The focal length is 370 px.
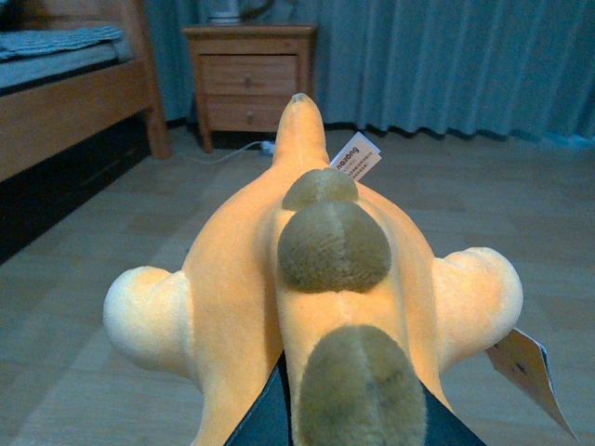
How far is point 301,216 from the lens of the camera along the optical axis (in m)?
0.075

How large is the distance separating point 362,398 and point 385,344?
0.041 feet

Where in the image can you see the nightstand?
(250, 71)

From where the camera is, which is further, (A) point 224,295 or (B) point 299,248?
(A) point 224,295

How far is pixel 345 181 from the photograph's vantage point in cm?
9.3

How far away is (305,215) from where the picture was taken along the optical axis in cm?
7.5

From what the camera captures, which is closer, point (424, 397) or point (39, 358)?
point (424, 397)

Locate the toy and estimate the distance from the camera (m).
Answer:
[325, 242], 0.070 m

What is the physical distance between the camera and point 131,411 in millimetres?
635

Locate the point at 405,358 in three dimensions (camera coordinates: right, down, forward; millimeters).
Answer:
(21, 25, 71)

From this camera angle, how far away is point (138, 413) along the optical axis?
630 mm

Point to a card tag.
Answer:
(529,367)

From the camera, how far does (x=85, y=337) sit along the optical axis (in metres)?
0.774

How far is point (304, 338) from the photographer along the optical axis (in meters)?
0.070

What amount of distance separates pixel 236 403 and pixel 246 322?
0.079 feet

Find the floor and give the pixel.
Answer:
(520, 204)

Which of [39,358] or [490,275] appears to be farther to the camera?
[39,358]

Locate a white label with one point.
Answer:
(355,155)

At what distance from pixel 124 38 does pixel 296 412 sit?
5.036 ft

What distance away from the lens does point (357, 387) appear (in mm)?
61

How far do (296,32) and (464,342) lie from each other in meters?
1.465

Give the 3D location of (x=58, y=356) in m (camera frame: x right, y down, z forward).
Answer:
(-0.479, 0.260, 0.735)
